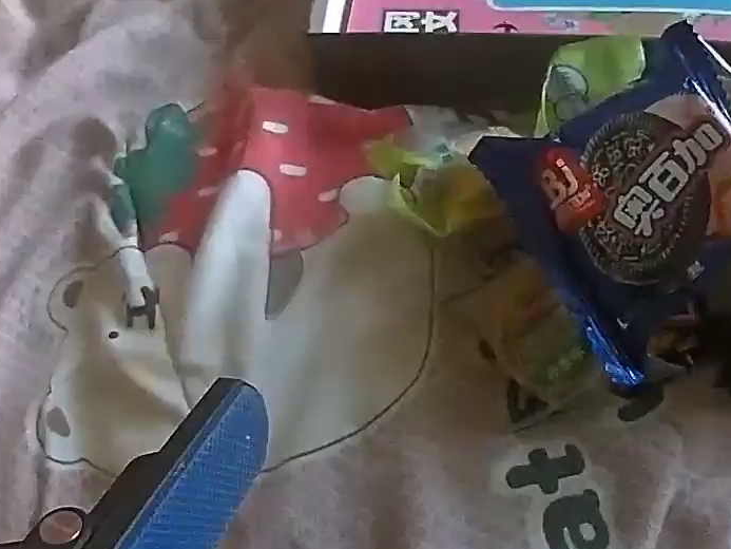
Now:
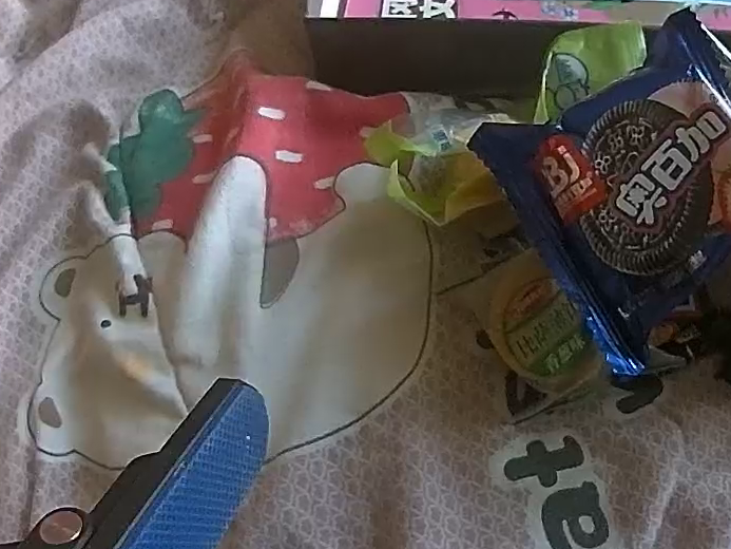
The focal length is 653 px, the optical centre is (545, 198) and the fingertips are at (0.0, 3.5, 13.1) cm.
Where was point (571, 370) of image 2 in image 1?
[571, 379]
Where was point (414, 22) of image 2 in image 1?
[415, 36]
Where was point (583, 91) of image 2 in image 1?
[583, 103]
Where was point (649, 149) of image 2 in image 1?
[647, 161]
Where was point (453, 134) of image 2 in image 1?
[454, 147]
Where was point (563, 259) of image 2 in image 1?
[562, 270]
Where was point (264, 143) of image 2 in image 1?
[268, 156]
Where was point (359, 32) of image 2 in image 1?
[361, 46]
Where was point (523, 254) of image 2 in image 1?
[524, 265]
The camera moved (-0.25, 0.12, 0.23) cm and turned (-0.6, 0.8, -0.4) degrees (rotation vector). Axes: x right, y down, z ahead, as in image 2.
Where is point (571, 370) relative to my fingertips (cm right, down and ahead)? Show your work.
Same point in image 1: (571, 379)
Lens distortion: too large to triangulate
Depth ≈ 16.4 cm
Right of the camera = (x − centre x) × depth / focal length = (571 − 545) × 16.4 / 653 = 0.7 cm
Down from the camera = (y − centre y) × depth / focal length = (370 − 198) × 16.4 / 653 = 4.3 cm
Offset = (right, down, depth) − fingertips = (0.7, 4.3, 16.4) − (0.0, 3.5, 13.1) = (0.7, 0.8, 3.3) cm
Between the fingers? no
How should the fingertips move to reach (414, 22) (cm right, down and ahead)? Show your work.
Same point in image 1: (415, 36)
Lens distortion: small
Corrected for the turn = (415, 36) rotated by (0.6, -0.8, 0.4) degrees = (406, 27)
Parallax in x = 406 − 414 = -8 px, too small to triangulate
Depth ≈ 20.2 cm
Right of the camera ≈ -4.2 cm
Down from the camera ≈ -5.7 cm
Offset = (right, down, depth) − fingertips = (-4.2, -5.7, 20.2) − (0.0, 3.5, 13.1) = (-4.2, -9.2, 7.1) cm
Between the fingers? no
